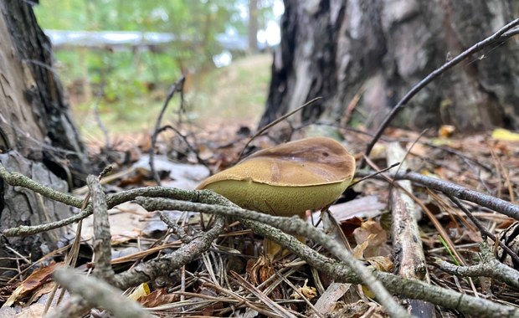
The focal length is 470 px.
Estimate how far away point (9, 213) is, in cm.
25.6
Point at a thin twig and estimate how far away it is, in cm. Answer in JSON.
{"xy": [157, 124], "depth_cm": 34.8}
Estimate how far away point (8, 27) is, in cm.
29.8
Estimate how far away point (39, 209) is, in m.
0.27
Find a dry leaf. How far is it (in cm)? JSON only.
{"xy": [157, 298], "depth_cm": 21.8}
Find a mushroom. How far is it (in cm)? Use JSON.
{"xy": [287, 179], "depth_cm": 22.2}
